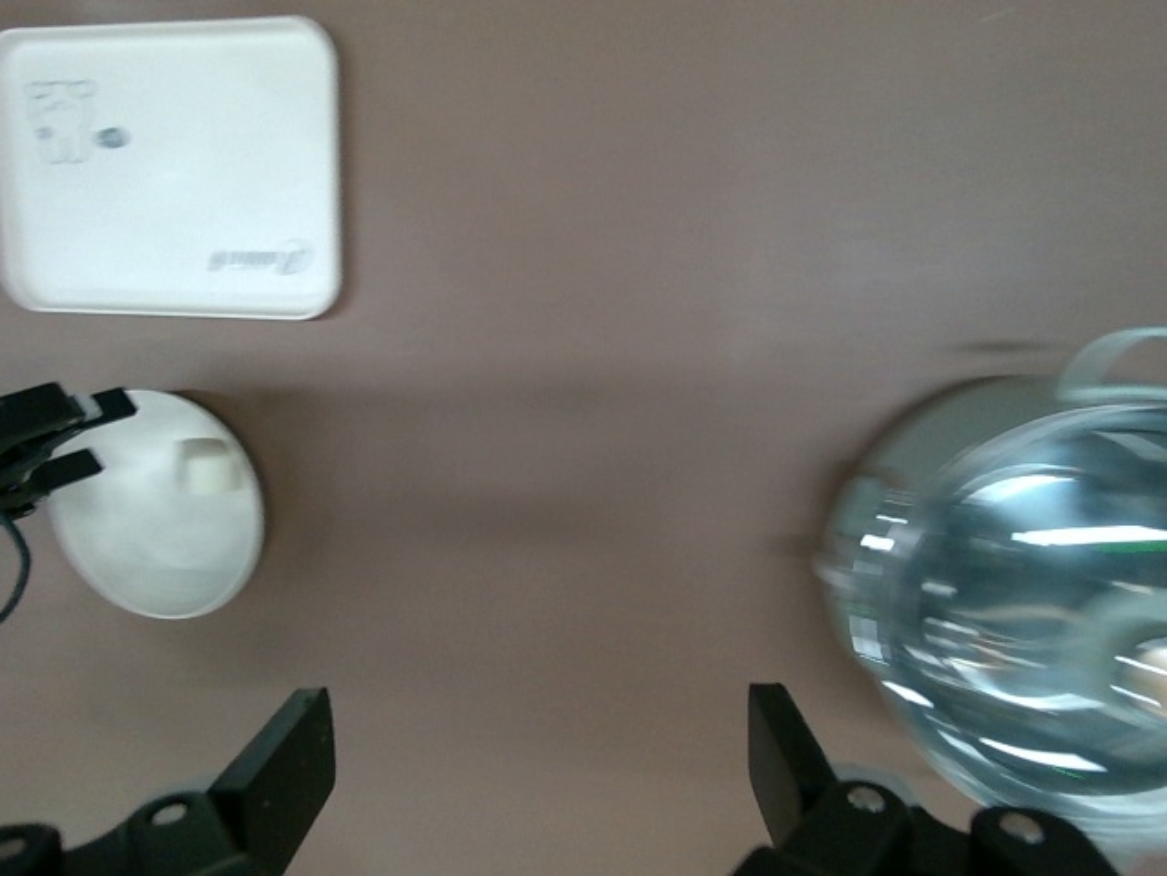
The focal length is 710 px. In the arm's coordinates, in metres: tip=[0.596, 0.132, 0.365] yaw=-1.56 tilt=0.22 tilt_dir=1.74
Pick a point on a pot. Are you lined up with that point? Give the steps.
Pot: at (1011, 583)
Going straight down, the gripper lands at: (677, 447)
Error right in the picture ~ 0.213 m
Error up in the picture ~ -0.073 m
Picture right, in the arm's axes = (cos(yaw), sin(yaw)) = (cos(-1.56), sin(-1.56)) = (0.011, -1.000)
Picture up, in the arm's axes = (-sin(yaw), cos(yaw)) = (1.000, 0.011)
Move = error right * picture right + error up * picture up = 0.213 * (0.011, -1.000) + (-0.073) * (1.000, 0.011) = (-0.071, -0.214) m
Goal = tip + move = (0.596, 0.132) + (-0.071, -0.214) = (0.525, -0.082) m
Length of the move = sqrt((-0.071)**2 + (-0.214)**2) = 0.225 m
Lined up (within 0.02 m)? 0.225 >= 0.02, so no
